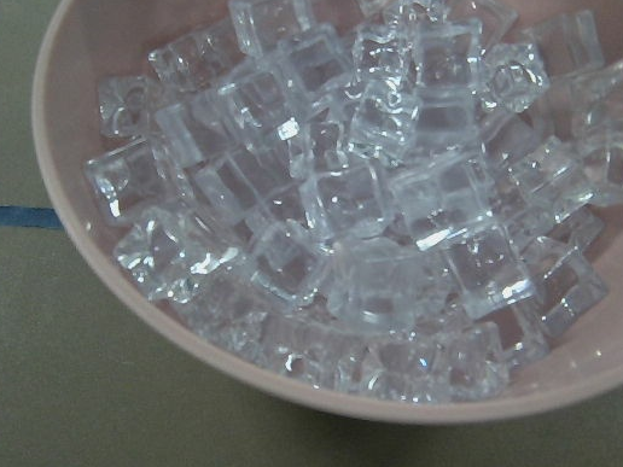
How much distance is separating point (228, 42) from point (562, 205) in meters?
0.13

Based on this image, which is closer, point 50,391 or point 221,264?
point 221,264

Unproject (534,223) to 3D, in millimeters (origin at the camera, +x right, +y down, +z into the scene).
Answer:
(75, -3, 188)

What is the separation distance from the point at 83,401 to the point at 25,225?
83 mm

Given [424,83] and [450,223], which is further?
[424,83]

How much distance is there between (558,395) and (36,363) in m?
0.18

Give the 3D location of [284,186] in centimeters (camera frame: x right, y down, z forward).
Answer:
(-0.9, -1.6, 19.1)

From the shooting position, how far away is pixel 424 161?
0.19 metres

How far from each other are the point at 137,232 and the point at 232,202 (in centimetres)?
3.9

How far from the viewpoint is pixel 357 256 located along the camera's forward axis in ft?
0.56

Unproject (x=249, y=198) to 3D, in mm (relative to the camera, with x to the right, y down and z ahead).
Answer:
(-21, -12, 185)

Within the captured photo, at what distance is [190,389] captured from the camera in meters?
0.21

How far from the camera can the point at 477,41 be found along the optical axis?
0.21 m

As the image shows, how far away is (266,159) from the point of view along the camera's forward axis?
192mm

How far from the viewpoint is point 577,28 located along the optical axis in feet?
0.69

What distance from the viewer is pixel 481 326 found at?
0.540 ft

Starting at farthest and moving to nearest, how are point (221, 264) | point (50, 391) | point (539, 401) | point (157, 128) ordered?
point (50, 391) > point (157, 128) > point (221, 264) > point (539, 401)

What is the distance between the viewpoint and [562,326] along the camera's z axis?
0.555 feet

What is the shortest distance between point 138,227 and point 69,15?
6.9 centimetres

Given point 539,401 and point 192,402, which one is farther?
point 192,402

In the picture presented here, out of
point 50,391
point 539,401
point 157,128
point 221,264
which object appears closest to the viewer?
point 539,401

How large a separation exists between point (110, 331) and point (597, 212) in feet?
0.60

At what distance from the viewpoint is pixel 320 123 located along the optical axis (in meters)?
0.20
